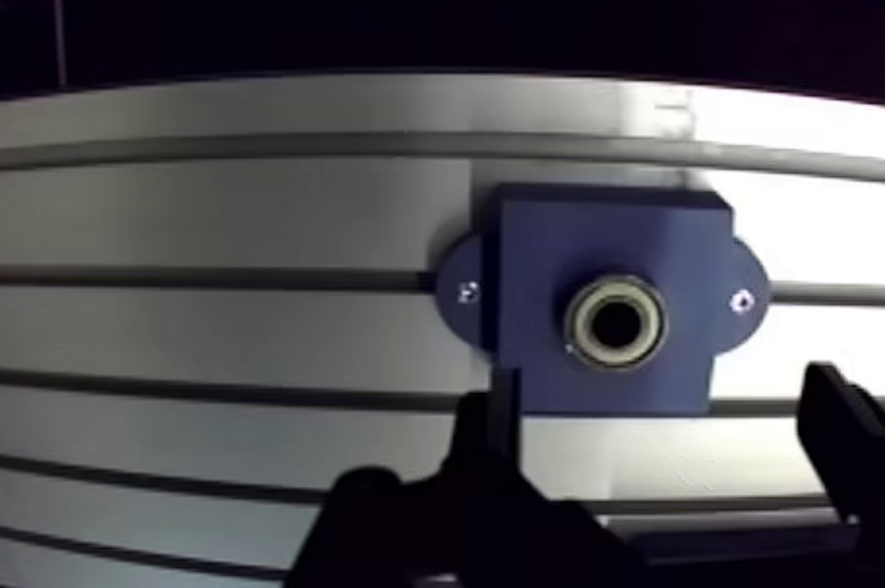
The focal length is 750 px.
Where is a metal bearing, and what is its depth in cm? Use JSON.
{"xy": [618, 325], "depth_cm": 24.1}
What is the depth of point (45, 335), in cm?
27.1
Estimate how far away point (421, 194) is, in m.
0.252
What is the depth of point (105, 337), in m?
0.271
